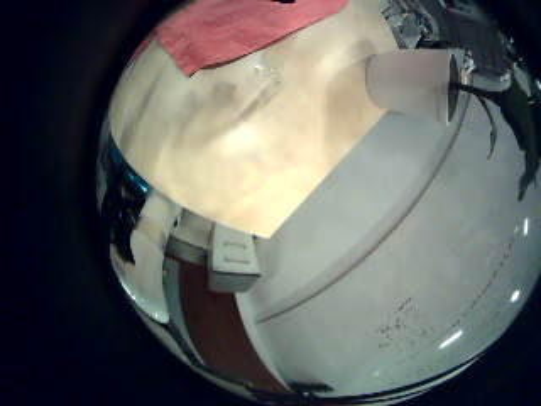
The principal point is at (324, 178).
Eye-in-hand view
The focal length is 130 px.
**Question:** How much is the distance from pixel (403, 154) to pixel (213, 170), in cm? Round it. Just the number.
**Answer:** 89

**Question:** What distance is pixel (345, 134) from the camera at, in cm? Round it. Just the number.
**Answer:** 34

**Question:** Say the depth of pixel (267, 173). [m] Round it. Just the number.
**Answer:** 0.28

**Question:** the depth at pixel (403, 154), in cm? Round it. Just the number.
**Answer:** 71

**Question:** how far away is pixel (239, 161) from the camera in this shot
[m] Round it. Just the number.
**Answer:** 0.23

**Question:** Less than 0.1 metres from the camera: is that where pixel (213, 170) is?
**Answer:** no

